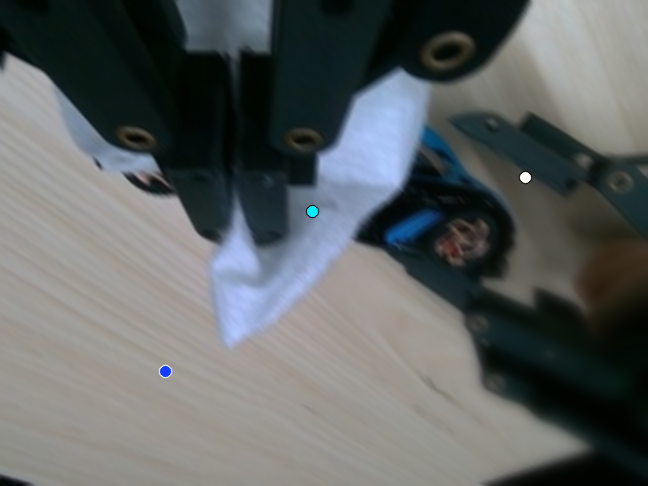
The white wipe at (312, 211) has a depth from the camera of 95 mm.
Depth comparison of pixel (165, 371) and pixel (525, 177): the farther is pixel (165, 371).
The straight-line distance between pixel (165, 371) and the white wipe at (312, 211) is 223 mm.
